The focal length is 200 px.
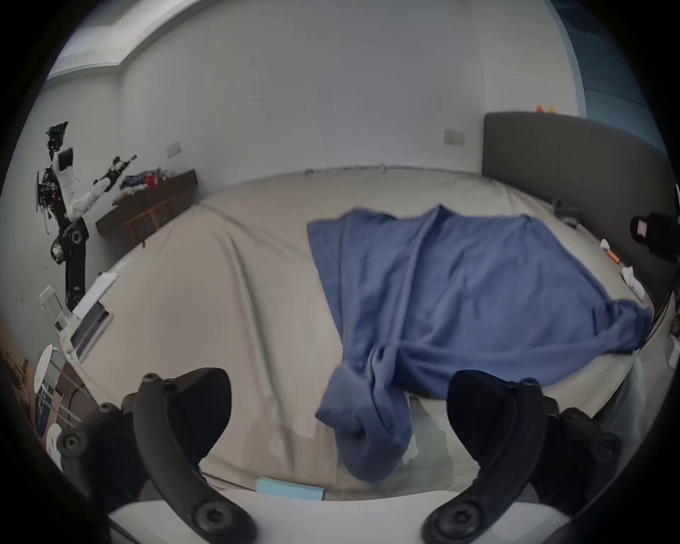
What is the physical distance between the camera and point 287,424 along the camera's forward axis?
0.487ft

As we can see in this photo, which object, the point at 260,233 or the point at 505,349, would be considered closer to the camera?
the point at 505,349

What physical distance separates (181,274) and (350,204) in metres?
0.48

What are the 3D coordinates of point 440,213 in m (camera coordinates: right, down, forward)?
(0.225, -0.133, 0.406)

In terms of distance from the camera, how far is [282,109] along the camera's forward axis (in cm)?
101.7

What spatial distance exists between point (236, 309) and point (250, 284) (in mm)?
54

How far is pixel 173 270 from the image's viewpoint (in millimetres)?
370

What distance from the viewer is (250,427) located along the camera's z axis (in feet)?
0.47

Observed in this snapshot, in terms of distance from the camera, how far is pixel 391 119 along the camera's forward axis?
1049 mm

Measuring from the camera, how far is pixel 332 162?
4.099 ft

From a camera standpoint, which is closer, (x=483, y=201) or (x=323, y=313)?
(x=323, y=313)

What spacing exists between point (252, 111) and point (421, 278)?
151.9 cm

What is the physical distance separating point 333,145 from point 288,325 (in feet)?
4.31

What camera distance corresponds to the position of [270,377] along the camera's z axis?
0.19 metres

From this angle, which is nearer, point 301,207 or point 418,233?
point 418,233

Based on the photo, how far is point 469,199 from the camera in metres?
0.59

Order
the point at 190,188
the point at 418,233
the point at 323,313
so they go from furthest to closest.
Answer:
the point at 190,188, the point at 418,233, the point at 323,313

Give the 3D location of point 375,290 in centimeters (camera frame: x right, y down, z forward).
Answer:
(4.6, 2.3, 25.9)

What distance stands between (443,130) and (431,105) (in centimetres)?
19.8

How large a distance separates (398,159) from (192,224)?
1279 millimetres

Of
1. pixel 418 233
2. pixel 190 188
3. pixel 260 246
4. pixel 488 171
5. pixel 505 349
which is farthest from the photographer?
pixel 190 188

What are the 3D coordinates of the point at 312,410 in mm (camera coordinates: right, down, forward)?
(-26, 128, 159)

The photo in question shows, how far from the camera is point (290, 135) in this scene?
3.727 ft
